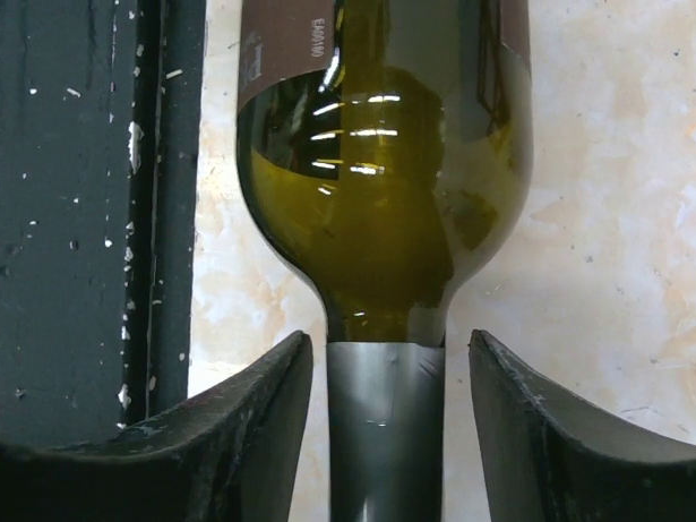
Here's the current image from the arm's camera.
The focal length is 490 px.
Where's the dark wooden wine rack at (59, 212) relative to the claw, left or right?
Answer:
Hmm, left.
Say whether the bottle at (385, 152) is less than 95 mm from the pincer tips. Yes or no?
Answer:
yes
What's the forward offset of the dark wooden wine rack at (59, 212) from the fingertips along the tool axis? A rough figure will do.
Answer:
About 53 mm along the axis.
